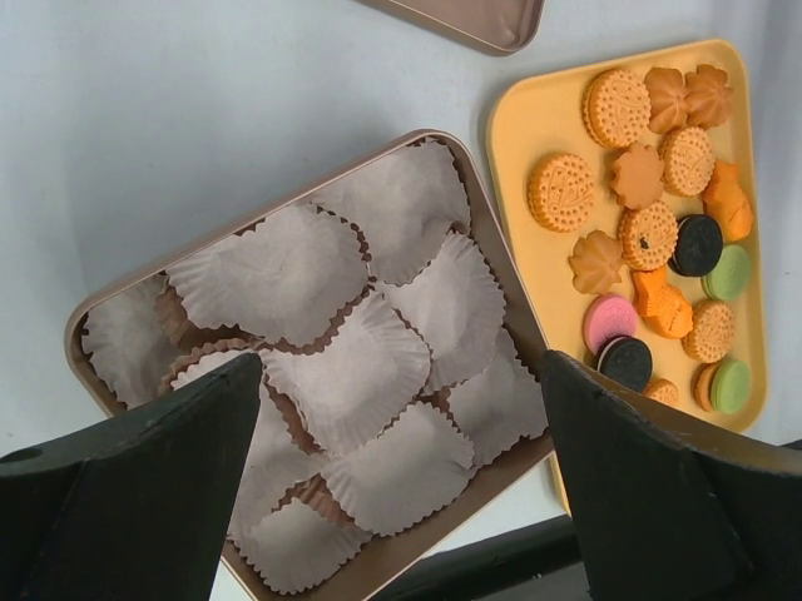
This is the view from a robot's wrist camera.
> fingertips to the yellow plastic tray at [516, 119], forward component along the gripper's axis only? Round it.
19 centimeters
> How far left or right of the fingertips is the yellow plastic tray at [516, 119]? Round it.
right 7 centimeters
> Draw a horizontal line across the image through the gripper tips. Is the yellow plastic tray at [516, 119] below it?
no
